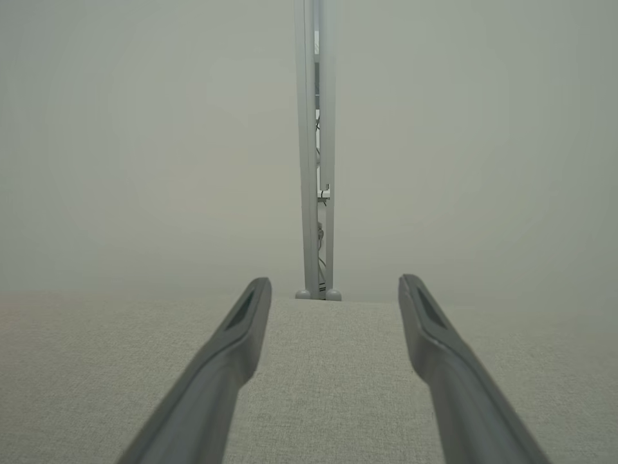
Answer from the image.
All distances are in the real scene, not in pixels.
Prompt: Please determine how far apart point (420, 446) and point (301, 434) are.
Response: 3.7 inches

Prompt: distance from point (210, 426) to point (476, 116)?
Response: Just about 27.9 inches.

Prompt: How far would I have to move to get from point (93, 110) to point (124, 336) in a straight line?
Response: Looks like 22.7 inches.

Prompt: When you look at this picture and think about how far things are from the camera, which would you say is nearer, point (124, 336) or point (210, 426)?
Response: It looks like point (210, 426) is nearer.

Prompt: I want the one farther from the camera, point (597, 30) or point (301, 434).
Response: Point (597, 30), it's more distant.

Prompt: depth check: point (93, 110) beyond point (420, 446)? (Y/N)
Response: Y

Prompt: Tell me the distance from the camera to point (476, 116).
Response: Maybe 24.3 inches.

